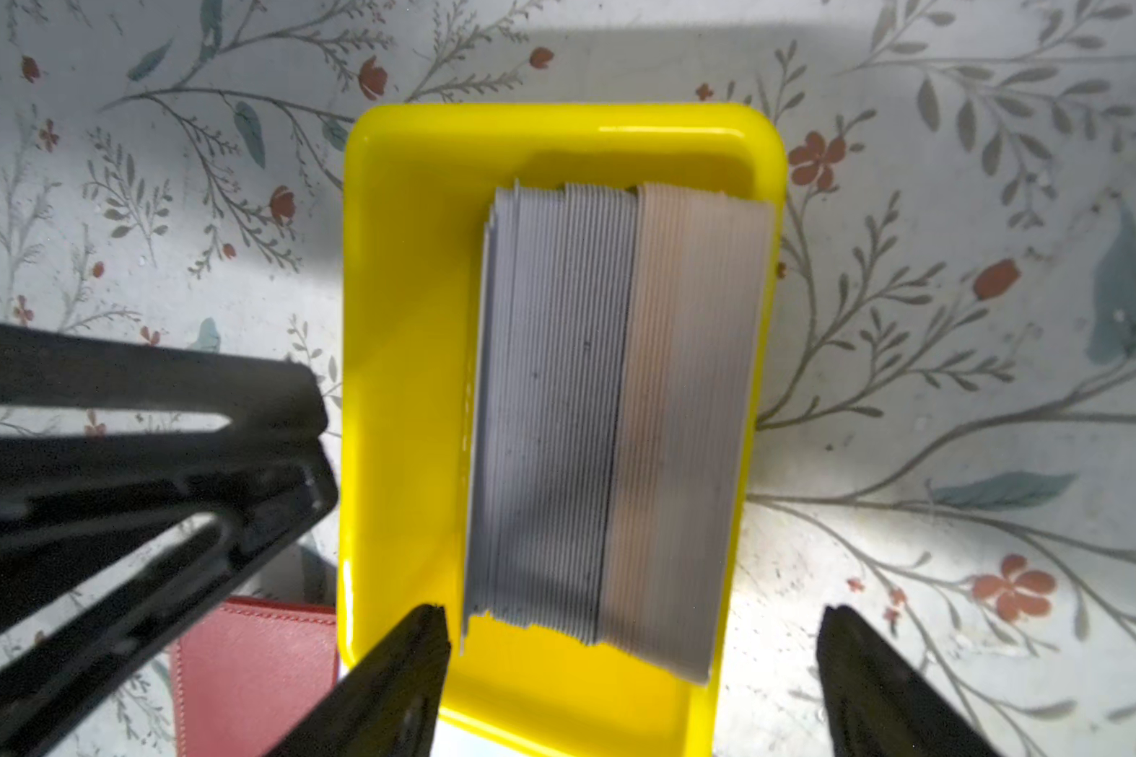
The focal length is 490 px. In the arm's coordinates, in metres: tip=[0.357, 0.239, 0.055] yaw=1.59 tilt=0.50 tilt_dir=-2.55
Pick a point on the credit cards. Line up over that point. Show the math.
Credit cards: at (610, 414)
Spot straight below the gripper: (641, 635)
Gap right in the image ≈ -0.005 m
Gap up in the image ≈ 0.041 m
Image right, in the arm's axes = (cos(yaw), sin(yaw)) = (cos(1.59), sin(1.59)) = (-0.019, 1.000)
Image up, in the arm's axes = (-sin(yaw), cos(yaw)) = (-1.000, -0.019)
Move = gap right * image right + gap up * image up = -0.005 * (-0.019, 1.000) + 0.041 * (-1.000, -0.019) = (-0.041, -0.006) m
Target = tip + move = (0.357, 0.239) + (-0.041, -0.006) = (0.316, 0.233) m
Length of the move = sqrt((-0.041)^2 + (-0.006)^2) = 0.041 m
Already lined up (within 0.02 m)? 0.041 >= 0.02, so no
